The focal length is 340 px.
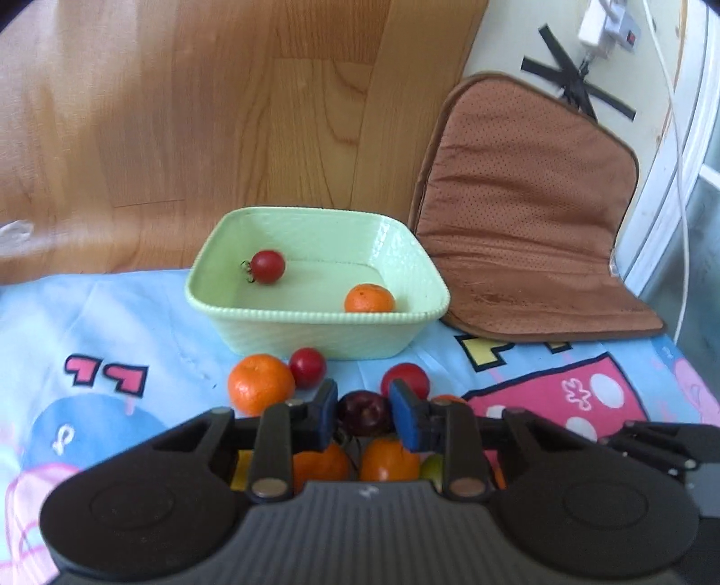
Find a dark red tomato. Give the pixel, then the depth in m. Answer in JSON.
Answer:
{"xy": [365, 416], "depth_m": 0.141}

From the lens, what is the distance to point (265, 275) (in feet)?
0.889

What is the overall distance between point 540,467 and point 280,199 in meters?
0.320

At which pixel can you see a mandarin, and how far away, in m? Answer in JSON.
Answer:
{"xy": [260, 382], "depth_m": 0.168}

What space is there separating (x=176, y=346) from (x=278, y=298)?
0.093 meters

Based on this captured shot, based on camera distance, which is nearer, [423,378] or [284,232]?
[423,378]

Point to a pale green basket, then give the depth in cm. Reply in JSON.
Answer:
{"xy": [315, 315], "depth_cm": 17.4}

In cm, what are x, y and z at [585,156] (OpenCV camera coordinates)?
(26.9, -19.0, 32.2)

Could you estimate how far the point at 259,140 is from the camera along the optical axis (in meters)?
0.268

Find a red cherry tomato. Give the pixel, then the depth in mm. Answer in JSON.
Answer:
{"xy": [268, 267], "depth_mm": 269}

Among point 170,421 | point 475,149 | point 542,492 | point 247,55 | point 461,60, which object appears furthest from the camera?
point 475,149

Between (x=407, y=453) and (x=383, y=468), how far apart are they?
14 mm

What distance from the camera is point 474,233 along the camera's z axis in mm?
363

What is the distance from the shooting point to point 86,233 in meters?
0.261

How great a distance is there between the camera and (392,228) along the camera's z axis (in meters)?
0.311

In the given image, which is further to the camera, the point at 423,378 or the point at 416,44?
the point at 416,44

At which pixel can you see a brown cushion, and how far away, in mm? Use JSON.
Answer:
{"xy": [531, 216], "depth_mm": 372}

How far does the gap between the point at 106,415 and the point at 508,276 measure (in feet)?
1.237

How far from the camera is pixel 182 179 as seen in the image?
0.890ft

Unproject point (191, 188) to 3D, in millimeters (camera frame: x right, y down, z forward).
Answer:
(-173, -118, 281)

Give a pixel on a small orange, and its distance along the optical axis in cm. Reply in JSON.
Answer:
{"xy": [369, 299], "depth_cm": 23.2}

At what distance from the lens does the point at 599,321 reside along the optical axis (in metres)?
0.297

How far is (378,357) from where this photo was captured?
0.734ft
